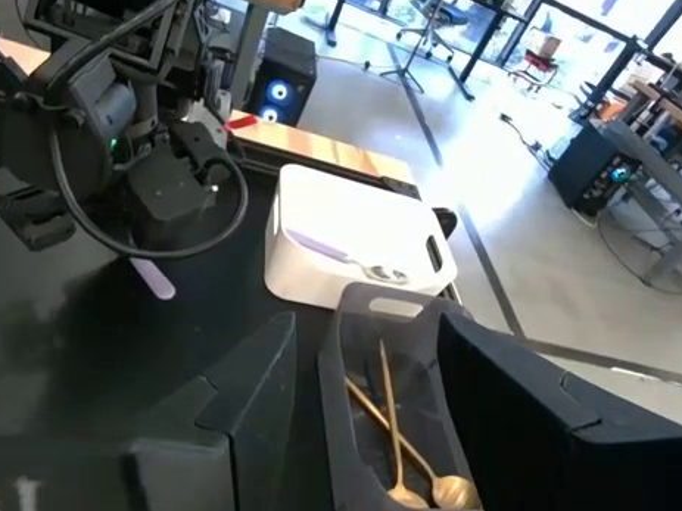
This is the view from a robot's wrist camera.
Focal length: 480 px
Judge whether the point at <640, 290> lies more than 130 centimetres away from the camera. Return a boolean.
True
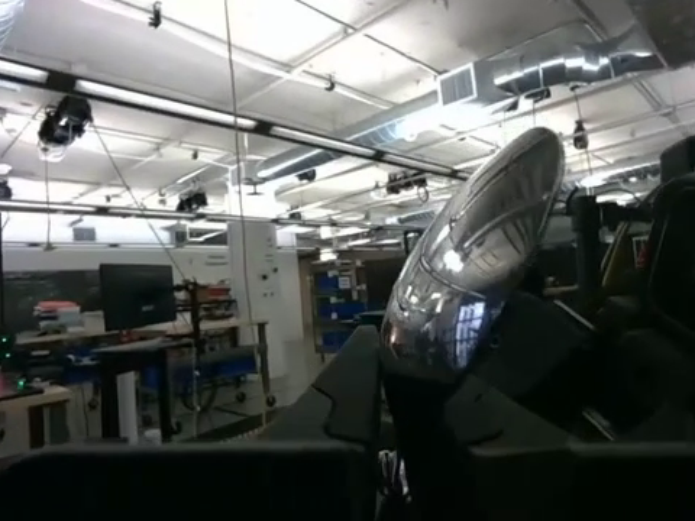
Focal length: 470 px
Judge whether the point at <28, 239> lies more than 300 centimetres away from the camera. Return a boolean.
True
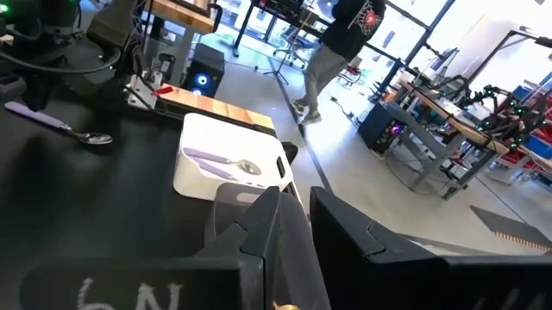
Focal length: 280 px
Judge whether the point at <123, 198> lies more than 30 centimetres away from the camera. Return a boolean.
True
